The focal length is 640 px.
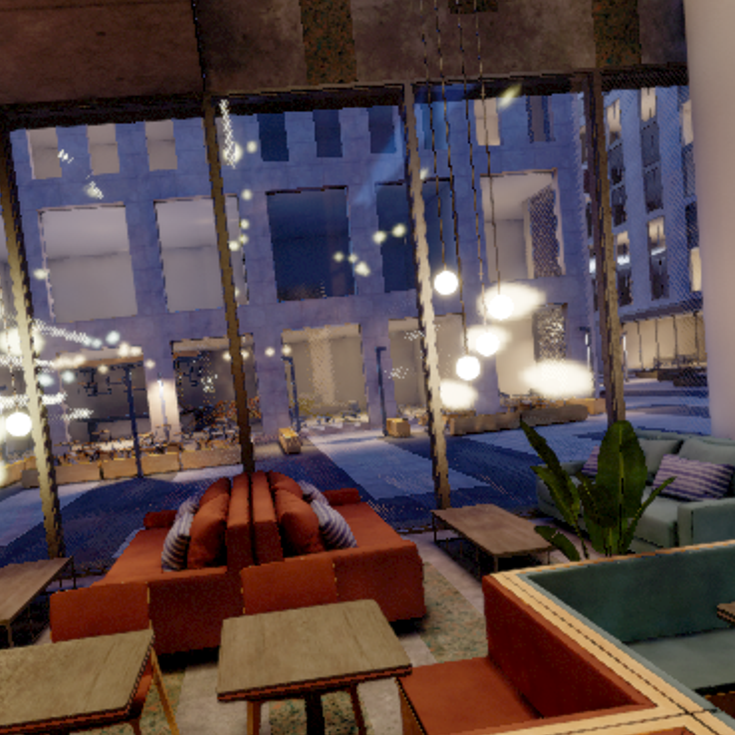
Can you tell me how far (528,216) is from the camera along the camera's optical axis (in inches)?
1162

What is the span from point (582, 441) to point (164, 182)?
16503 millimetres

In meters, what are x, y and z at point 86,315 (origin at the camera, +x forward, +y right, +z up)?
(29.53, -13.43, 2.40)

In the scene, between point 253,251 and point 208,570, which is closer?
point 208,570

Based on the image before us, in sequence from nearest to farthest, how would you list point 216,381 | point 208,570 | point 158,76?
point 208,570 < point 158,76 < point 216,381

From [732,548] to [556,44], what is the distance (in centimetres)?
582

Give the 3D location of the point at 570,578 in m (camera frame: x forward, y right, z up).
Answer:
(2.75, 0.86, -0.92)

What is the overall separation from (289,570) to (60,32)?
15.0 feet

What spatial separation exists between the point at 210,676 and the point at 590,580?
2.30m

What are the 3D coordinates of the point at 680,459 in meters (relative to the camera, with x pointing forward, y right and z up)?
(5.36, 2.50, -0.77)

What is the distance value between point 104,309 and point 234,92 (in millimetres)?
25874

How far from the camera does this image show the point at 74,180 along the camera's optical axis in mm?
22102

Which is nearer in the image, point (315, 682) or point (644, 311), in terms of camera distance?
point (315, 682)

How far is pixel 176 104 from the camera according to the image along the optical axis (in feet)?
21.0

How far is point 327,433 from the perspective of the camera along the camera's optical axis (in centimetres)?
2351

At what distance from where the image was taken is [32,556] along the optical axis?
857 centimetres

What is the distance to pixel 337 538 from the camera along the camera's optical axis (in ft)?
14.0

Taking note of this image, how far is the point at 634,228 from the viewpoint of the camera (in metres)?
49.1

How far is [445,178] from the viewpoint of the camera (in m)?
24.9

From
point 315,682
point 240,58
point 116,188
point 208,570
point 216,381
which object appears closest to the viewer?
point 315,682

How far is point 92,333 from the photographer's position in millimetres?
22033

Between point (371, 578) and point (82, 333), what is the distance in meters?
20.8
